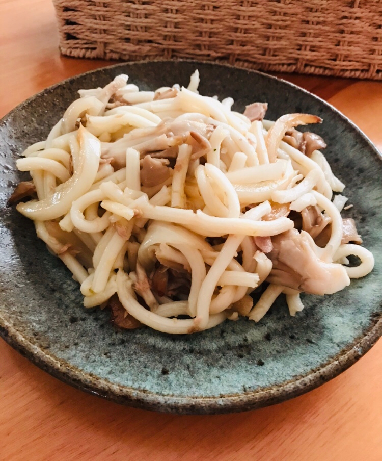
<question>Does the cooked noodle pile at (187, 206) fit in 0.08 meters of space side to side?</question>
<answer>No</answer>
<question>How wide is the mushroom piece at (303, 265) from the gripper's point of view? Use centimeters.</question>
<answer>2.2 centimeters</answer>
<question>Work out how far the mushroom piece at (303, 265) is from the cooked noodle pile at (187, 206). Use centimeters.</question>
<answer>5.9 centimeters</answer>
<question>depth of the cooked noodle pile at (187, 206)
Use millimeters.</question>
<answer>289 millimeters</answer>
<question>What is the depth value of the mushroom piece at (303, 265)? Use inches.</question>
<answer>10.7 inches</answer>
